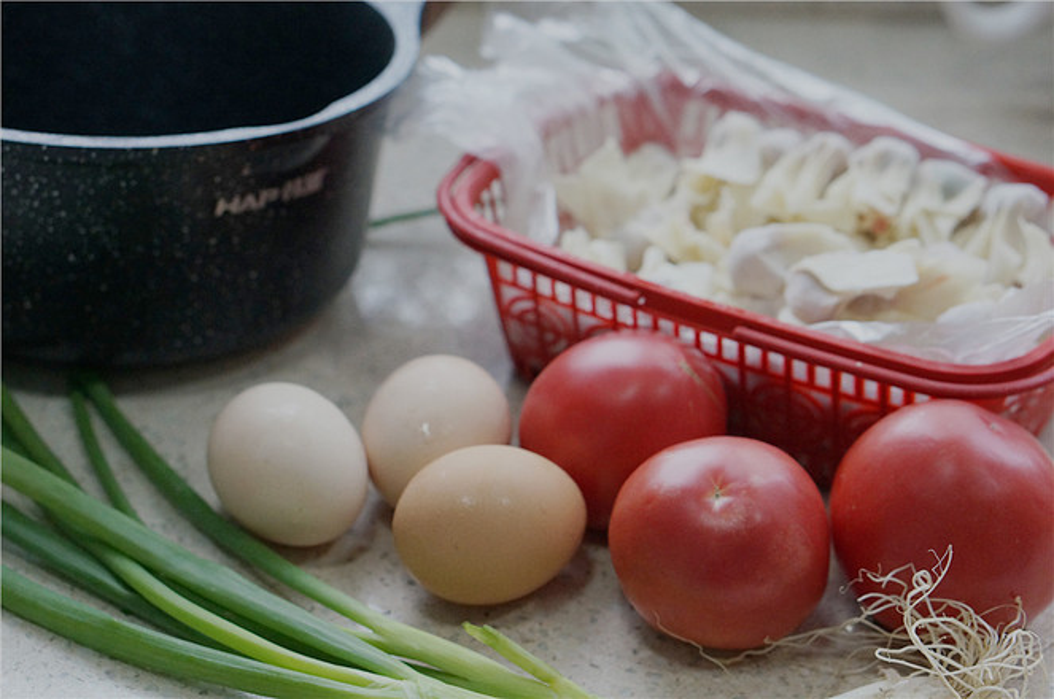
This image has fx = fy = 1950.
width across the red tomato located at (720, 542): 2.5 inches
object width the beige egg located at (488, 525): 1.9 inches
depth to the beige egg located at (488, 525): 22.7 inches
